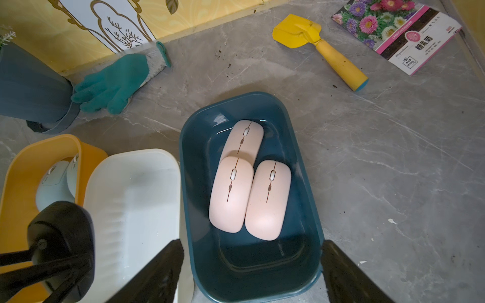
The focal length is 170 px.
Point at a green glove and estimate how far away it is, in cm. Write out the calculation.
Location: (115, 81)
Opposite edges: (80, 106), (168, 58)
Size in pixels = sqrt((168 - 80)^2 + (106 - 58)^2) = 100 px
Physical size: about 21.7 cm
Distance = focal length * physical size / size in pixels = 170 * 21.7 / 100 = 36.9 cm
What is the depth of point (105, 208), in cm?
29.3
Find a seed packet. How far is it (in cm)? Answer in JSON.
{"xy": [396, 34], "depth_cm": 29.8}
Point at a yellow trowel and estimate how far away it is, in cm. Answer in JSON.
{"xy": [337, 59], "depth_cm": 28.2}
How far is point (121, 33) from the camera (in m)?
0.40
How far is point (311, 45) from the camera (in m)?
0.33
